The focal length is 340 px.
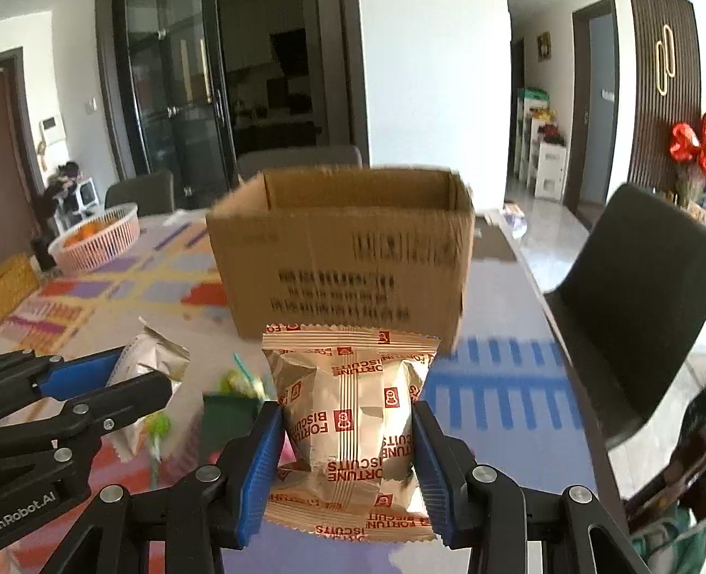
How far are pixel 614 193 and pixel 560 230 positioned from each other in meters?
2.20

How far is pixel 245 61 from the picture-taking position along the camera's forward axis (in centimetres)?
307.0

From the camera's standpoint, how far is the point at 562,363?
30.1 centimetres

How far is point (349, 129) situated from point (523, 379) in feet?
4.77

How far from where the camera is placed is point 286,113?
3.37m

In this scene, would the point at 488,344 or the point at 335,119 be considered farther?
the point at 335,119

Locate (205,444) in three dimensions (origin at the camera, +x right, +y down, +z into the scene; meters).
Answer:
(-0.118, 0.123, 0.228)

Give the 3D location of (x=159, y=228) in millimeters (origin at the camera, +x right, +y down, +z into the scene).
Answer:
(-479, -155, 739)

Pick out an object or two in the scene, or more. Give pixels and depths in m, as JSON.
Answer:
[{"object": "dark chair", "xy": [636, 313], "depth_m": 0.497}, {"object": "dark green packet", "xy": [225, 423], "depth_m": 0.248}, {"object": "patterned table", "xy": [504, 390], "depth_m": 0.282}, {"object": "gold biscuit packet", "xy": [351, 423], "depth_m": 0.092}, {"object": "pink basket", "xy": [95, 242], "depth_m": 0.565}, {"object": "cardboard box", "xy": [345, 258], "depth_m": 0.278}]

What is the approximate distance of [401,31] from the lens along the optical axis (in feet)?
3.50

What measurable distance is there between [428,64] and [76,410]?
1466mm

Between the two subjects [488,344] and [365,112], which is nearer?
[488,344]

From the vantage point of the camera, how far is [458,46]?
1.06m

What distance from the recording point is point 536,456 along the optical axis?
0.719 feet

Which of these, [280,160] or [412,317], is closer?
[412,317]

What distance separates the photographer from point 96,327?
40.5 cm

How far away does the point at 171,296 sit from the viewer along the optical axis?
1.500 ft

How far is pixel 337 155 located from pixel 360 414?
823 mm
